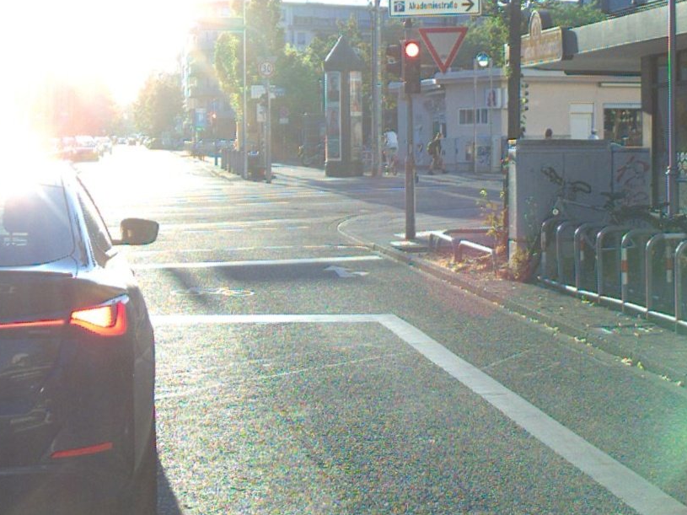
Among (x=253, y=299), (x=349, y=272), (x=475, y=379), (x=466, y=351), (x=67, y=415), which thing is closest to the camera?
(x=67, y=415)

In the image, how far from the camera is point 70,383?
4.66 m

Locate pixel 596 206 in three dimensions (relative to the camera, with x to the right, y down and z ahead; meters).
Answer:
(2.84, -0.54, 15.22)

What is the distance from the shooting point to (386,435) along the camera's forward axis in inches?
289

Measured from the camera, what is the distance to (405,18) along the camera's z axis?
21926mm

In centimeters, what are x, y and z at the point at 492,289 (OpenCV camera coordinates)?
(156, 32, 1428)

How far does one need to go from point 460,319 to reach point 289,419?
4785 millimetres

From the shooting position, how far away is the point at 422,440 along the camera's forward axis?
7.35m

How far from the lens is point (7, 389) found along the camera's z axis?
4.61m

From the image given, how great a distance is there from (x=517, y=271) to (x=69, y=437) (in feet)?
35.9

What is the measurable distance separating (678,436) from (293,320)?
17.3ft

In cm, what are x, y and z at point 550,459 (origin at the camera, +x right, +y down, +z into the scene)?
(104, 96, 690)

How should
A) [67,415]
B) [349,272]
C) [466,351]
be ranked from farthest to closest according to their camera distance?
[349,272] > [466,351] > [67,415]

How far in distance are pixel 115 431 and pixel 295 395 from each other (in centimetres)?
375

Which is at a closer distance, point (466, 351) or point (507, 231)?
point (466, 351)

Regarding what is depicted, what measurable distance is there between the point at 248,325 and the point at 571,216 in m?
4.42

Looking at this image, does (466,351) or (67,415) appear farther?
(466,351)

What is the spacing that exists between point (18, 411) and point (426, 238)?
56.1ft

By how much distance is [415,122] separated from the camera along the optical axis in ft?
225

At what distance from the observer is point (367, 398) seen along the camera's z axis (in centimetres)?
845

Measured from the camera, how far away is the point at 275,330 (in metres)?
11.5

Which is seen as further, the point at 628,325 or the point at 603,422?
the point at 628,325

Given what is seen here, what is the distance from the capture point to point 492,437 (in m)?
7.32
